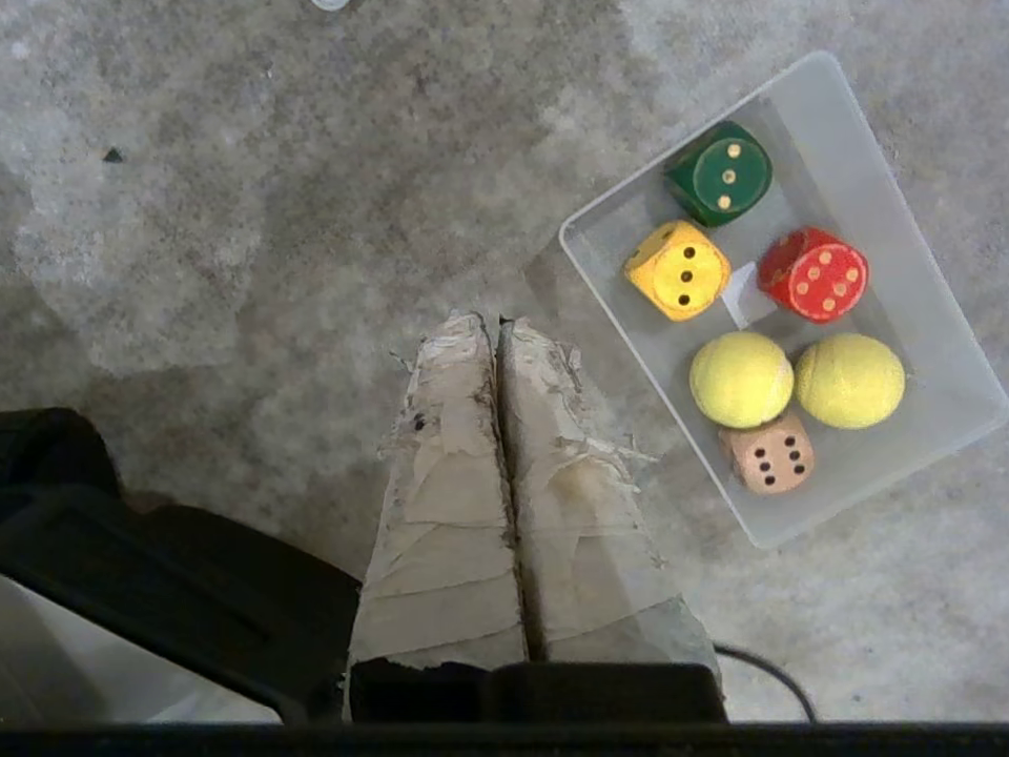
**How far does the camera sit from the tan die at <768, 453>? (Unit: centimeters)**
45.8 centimeters

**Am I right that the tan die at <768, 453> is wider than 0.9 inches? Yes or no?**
yes

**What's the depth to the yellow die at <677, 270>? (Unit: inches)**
16.5 inches

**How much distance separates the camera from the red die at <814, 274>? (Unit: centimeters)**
42.3 centimeters

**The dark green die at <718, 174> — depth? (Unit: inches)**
15.8 inches

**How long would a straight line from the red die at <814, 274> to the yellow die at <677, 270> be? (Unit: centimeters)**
8.9 centimeters

